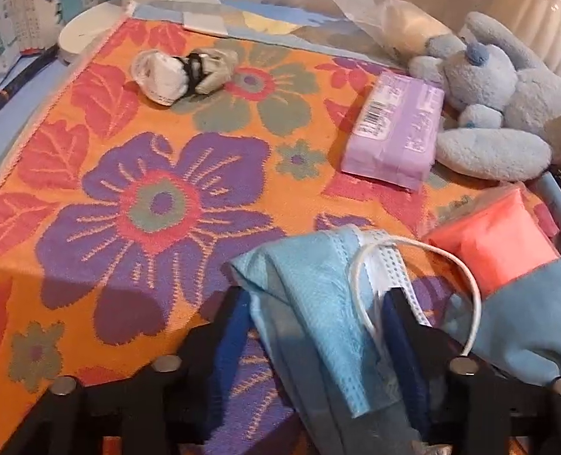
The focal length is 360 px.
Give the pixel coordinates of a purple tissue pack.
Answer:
(393, 130)

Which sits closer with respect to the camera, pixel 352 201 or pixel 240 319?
pixel 240 319

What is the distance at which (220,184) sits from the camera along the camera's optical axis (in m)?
0.164

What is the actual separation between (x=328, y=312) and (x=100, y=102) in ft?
0.576

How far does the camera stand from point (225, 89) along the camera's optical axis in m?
0.207

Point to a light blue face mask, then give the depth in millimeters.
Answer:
(317, 323), 107 millimeters

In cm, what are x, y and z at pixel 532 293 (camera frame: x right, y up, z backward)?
(8.9, -2.5, -10.4)

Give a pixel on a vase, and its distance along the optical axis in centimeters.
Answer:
[546,1], 17.9 centimeters

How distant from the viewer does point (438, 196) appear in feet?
0.552

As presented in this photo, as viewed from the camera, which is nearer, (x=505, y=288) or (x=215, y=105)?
(x=505, y=288)

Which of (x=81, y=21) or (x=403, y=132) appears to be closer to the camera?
(x=403, y=132)

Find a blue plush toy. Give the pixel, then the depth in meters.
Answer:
(505, 106), 0.180 meters

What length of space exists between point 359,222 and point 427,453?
0.329 feet

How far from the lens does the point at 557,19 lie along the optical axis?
0.599ft

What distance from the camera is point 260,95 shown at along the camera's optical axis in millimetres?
206

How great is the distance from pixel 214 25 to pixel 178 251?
19.5 cm

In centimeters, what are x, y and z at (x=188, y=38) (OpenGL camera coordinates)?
(-7.0, 13.7, -23.2)

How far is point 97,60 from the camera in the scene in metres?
0.201

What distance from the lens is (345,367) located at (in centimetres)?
10.0

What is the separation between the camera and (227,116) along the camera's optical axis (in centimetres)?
19.2

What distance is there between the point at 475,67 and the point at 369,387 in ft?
0.622
